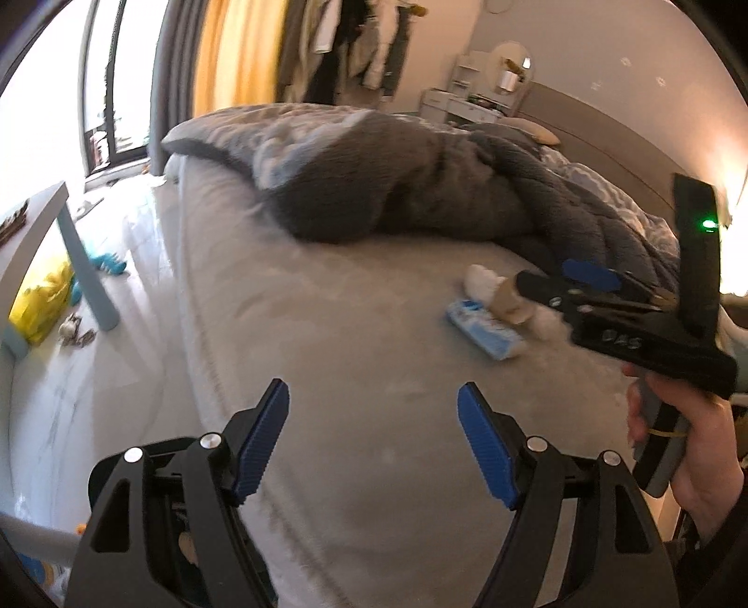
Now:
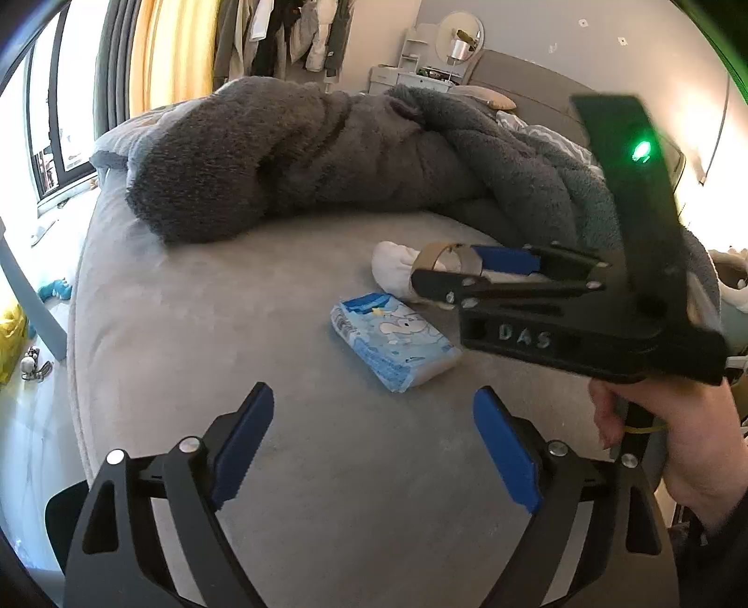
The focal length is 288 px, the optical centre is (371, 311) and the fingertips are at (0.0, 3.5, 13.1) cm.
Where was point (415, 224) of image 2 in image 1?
[485, 252]
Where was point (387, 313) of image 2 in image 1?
[483, 314]
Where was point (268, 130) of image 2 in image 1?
[401, 164]
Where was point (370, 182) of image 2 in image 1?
[461, 215]
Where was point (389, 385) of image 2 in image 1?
[495, 353]
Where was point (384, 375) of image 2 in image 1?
[493, 346]
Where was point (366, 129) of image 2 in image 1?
[464, 173]
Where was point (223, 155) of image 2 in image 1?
[371, 178]
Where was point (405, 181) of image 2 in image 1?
[483, 217]
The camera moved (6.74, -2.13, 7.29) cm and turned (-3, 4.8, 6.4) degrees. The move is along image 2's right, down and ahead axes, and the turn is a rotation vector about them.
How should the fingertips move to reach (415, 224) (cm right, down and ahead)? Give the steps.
Same point in image 1: (485, 252)
Lens distortion: too large to triangulate
Depth ≈ 31.7 cm
Right of the camera ≈ 5.0 cm
Down from the camera ≈ -9.9 cm
Offset = (right, down, depth) − fingertips = (5.0, -9.9, 31.7) − (0.0, 3.5, 13.1) = (5.0, -13.4, 18.6) cm
Between the fingers? no
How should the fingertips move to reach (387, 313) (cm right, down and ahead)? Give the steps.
Same point in image 1: (483, 314)
Lens distortion: too large to triangulate
Depth ≈ 18.0 cm
Right of the camera = (x − centre x) × depth ÷ focal length = (387 − 371) × 18.0 ÷ 288 = 1.0 cm
Down from the camera = (y − centre y) × depth ÷ focal length = (313 − 311) × 18.0 ÷ 288 = 0.1 cm
Offset = (right, down, depth) − fingertips = (1.0, 0.1, 18.0) − (0.0, 3.5, 13.1) = (1.0, -3.4, 4.9) cm
Between the fingers? no
